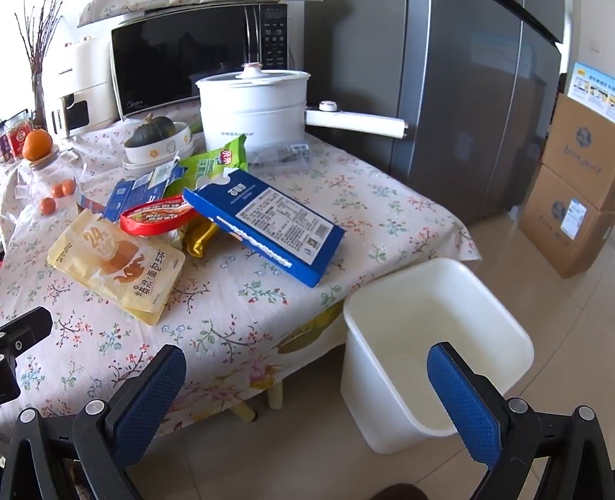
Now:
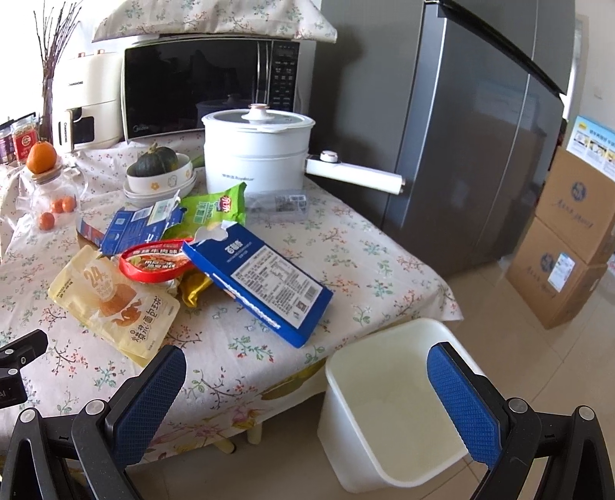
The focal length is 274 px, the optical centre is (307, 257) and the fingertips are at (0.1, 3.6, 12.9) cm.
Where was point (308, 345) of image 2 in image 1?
[323, 284]
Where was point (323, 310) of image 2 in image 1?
[335, 247]
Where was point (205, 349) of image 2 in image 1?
[213, 299]
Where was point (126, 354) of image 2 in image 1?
[131, 312]
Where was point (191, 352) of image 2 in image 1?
[199, 304]
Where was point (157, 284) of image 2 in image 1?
[160, 237]
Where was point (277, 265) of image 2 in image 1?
[284, 205]
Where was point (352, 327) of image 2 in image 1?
[368, 264]
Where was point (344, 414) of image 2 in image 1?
[368, 359]
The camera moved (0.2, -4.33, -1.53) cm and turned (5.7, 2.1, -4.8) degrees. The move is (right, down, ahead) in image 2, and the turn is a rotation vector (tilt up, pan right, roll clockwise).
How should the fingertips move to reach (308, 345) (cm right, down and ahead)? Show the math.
Match in image 1: (323, 284)
Lens distortion: too large to triangulate
Estimated depth ~ 31.7 cm
Right of the camera ~ 0.2 cm
Down from the camera ~ 10.6 cm
From the fingertips = (right, down, depth) - fingertips = (0.2, 10.6, 31.7) - (0.1, 3.6, 12.9) = (0.1, 7.0, 18.8) cm
Between the fingers? no
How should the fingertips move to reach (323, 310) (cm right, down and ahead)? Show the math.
Match in image 1: (335, 247)
Lens distortion: small
With the camera's turn undone = (335, 247) rotated by (-5.7, -2.1, 4.8) degrees = (325, 276)
Parallax in y = 276 - 310 = -34 px
Pixels from centre = 276 - 257 = 19 px
Depth = (focal length * move down - pixels from centre * move ahead) / parallax = (274 * (-4.33) - 19 * (-1.53)) / (-34) = (-1186.42 - (-29.07)) / (-34) = -1157.35 / (-34) = 34.0 cm
Right of the camera = (x - centre x) * depth / focal length = (323 - 307) * 34.0 / 274 = 2.0 cm
Down from the camera = (y - centre y) * depth / focal length = (310 - 257) * 34.0 / 274 = 6.6 cm
From the fingertips = (right, down, depth) - fingertips = (2.0, 6.6, 34.0) - (0.1, 3.6, 12.9) = (1.9, 3.0, 21.1) cm
Between the fingers? no
